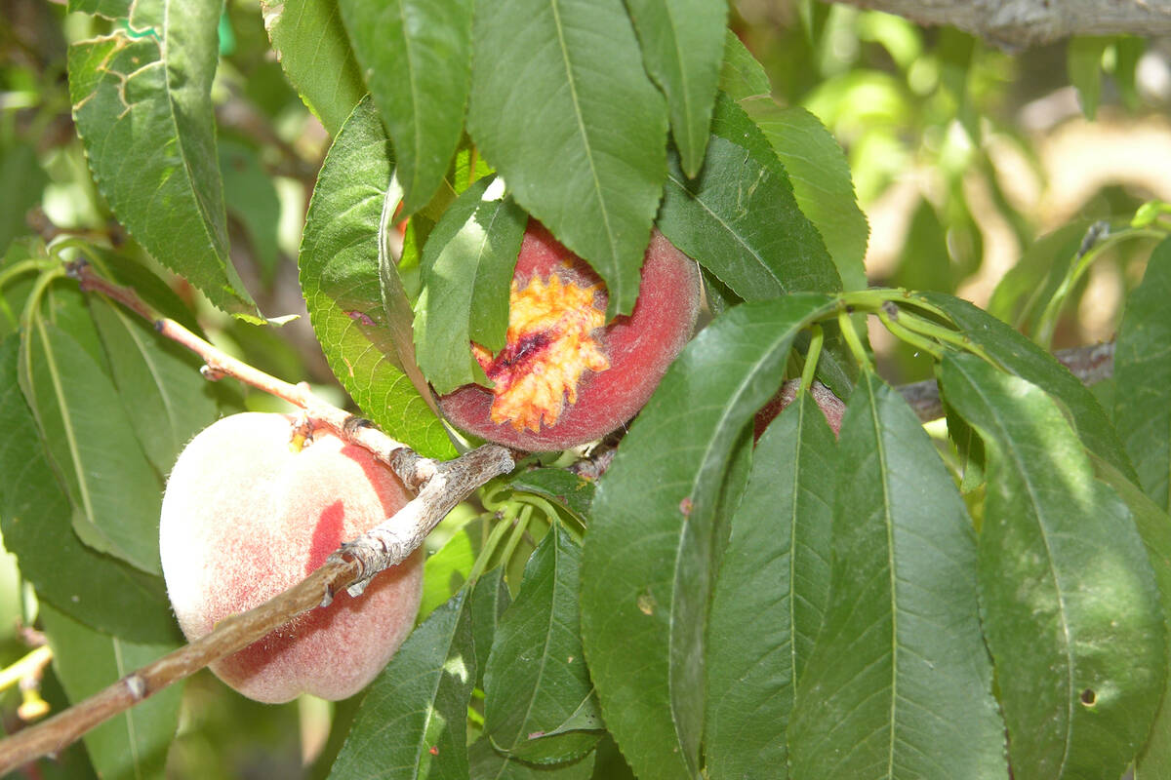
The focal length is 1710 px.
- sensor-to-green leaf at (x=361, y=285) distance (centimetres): 35.9
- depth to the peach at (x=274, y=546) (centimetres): 37.4
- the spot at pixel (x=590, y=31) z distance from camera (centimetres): 31.3
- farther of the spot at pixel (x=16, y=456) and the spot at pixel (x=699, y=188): spot at pixel (x=16, y=456)
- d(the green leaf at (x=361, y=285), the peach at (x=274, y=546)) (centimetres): 6.2
